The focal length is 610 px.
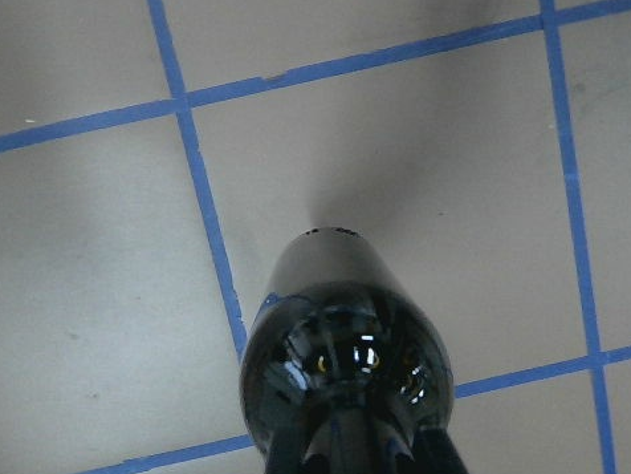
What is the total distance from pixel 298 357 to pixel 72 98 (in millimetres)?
281

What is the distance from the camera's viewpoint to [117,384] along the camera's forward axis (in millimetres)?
428

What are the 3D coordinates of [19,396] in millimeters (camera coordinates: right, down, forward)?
(-206, 111, 426)

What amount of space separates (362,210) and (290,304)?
219mm

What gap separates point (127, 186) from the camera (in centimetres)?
40.2

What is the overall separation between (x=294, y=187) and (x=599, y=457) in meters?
0.306

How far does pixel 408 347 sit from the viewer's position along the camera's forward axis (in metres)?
0.191

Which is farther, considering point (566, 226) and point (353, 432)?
point (566, 226)

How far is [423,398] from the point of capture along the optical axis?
189mm

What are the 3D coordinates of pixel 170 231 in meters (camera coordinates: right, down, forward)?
(-0.097, -0.004, 0.409)

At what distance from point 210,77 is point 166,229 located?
0.103 metres

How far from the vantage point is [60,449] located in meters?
0.435

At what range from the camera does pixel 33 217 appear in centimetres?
40.3

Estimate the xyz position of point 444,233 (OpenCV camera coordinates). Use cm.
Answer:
(8.9, -0.3, 41.9)

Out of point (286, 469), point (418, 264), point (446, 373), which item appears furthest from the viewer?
point (418, 264)

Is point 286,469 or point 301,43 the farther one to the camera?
point 301,43

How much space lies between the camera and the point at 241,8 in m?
0.385

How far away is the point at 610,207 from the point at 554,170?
0.160ft

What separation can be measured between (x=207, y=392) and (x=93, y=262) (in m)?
0.119

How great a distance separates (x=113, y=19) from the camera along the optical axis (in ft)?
1.253

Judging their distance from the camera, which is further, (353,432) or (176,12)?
(176,12)

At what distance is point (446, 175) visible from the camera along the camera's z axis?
0.412 metres

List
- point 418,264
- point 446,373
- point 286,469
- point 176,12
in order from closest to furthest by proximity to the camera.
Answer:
point 286,469, point 446,373, point 176,12, point 418,264
